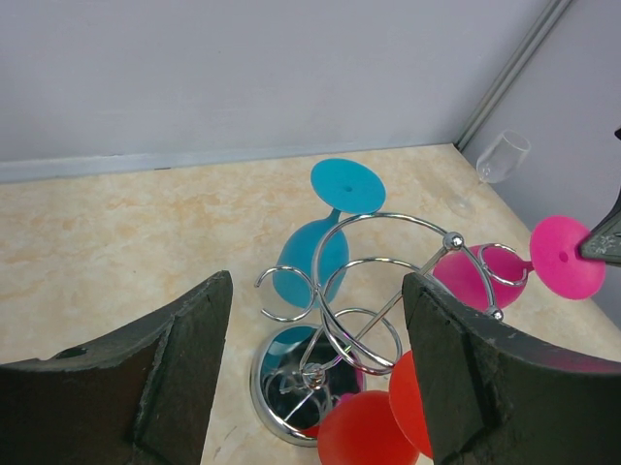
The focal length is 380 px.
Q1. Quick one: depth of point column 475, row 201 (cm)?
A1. 83.2

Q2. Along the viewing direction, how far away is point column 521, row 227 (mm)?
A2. 821

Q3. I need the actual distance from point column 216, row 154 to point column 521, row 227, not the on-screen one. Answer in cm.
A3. 65.5

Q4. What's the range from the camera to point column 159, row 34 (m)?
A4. 0.489

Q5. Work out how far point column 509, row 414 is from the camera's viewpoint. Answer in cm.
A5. 6.6

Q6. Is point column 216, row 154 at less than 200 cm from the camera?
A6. Yep

